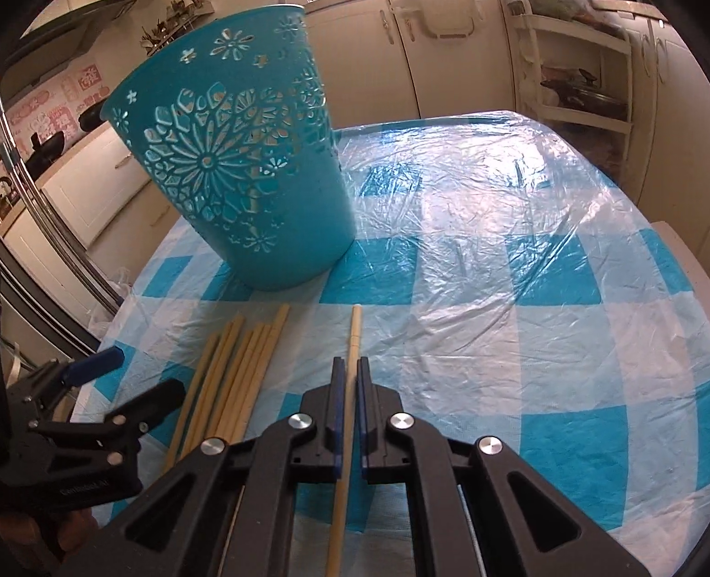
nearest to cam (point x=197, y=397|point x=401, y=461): Point x=401, y=461
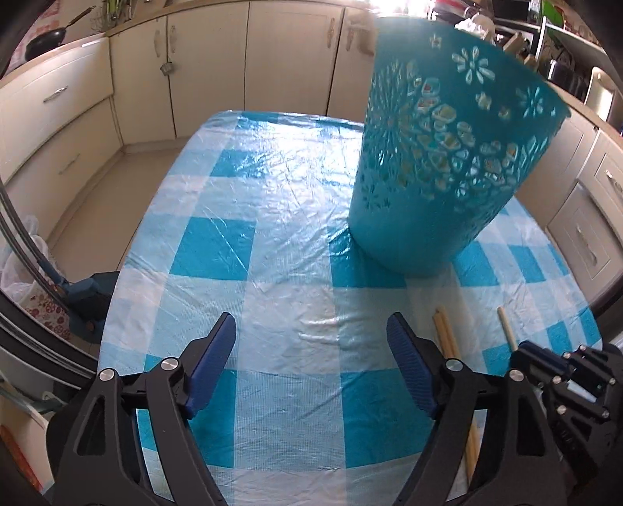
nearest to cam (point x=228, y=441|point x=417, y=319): Point x=228, y=441
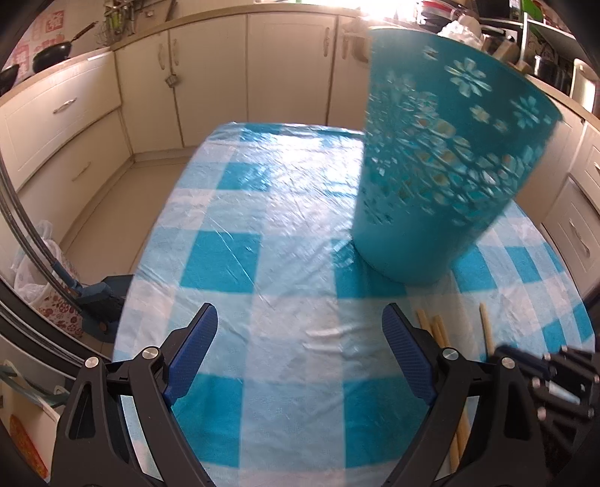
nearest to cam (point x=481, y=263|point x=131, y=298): Point x=131, y=298
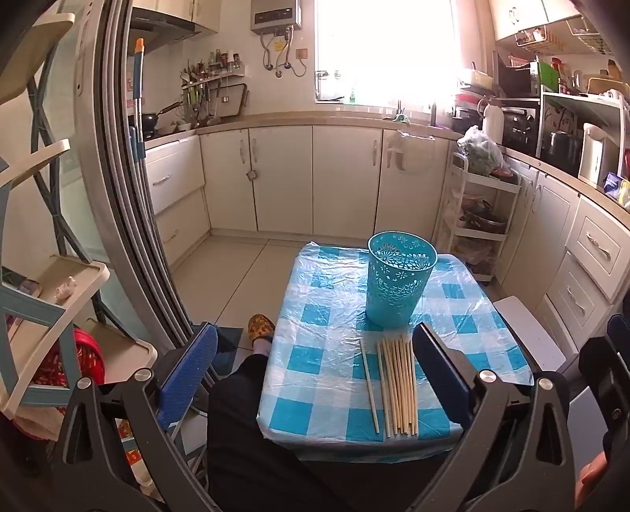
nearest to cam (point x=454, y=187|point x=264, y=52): Point x=454, y=187
